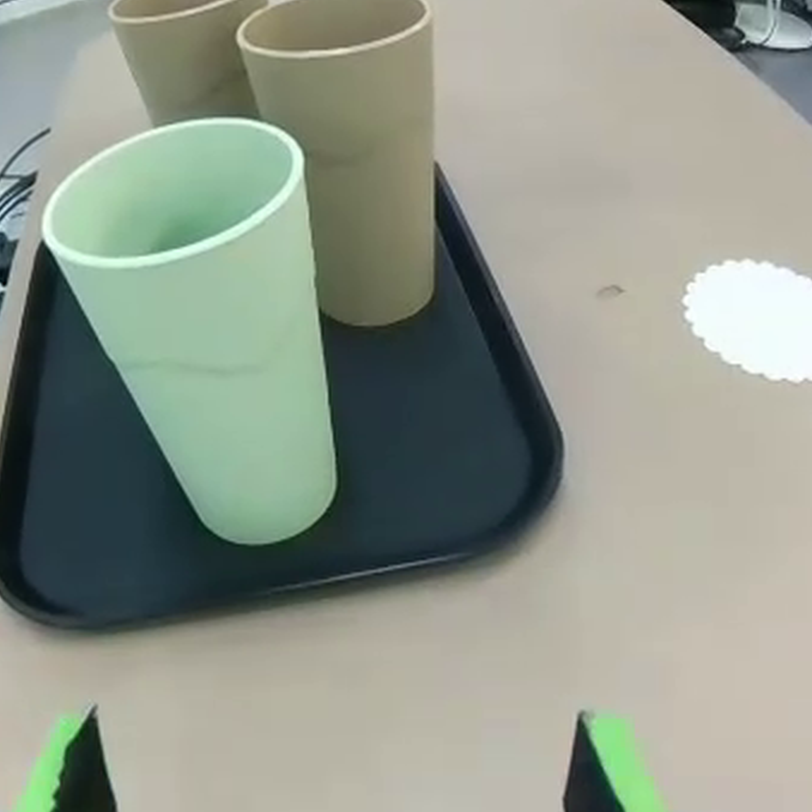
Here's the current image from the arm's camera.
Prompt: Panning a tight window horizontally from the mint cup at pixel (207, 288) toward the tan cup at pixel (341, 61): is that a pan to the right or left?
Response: right

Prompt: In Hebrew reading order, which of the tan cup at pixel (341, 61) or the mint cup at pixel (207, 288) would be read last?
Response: the mint cup

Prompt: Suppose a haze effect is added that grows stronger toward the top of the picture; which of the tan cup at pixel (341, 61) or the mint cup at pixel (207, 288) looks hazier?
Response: the tan cup

